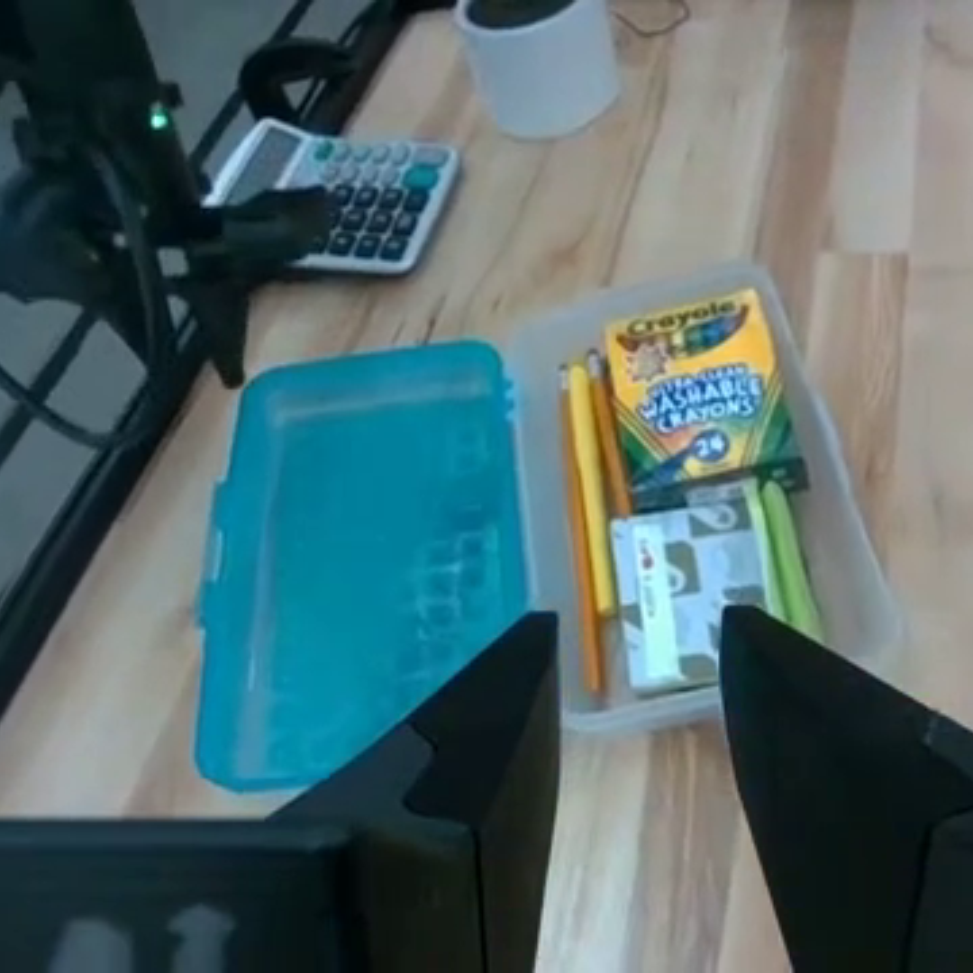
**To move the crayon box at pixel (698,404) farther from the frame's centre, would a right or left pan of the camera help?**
left

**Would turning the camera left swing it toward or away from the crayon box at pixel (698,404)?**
away from

